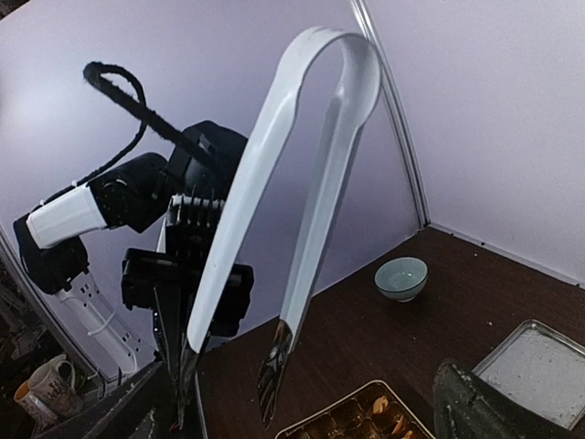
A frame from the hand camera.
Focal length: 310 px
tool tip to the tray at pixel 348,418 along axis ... 0.169 m
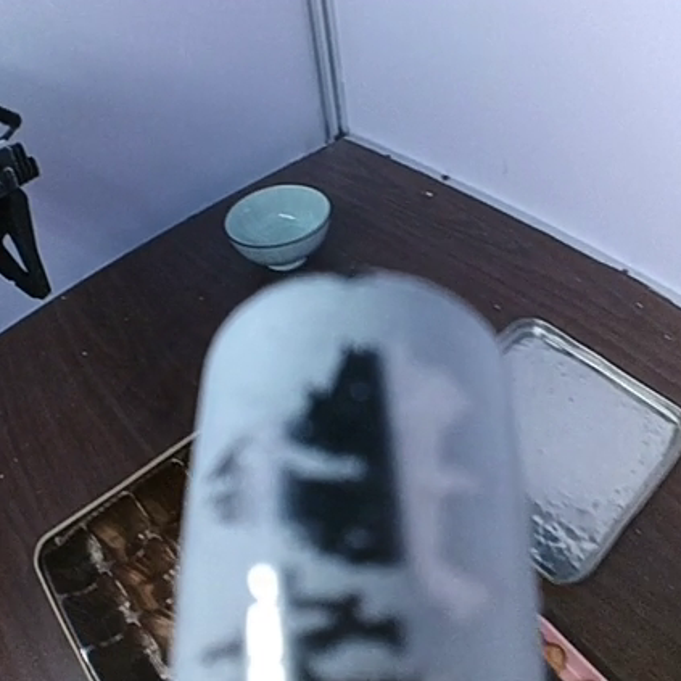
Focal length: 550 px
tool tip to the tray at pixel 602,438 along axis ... 0.259 m
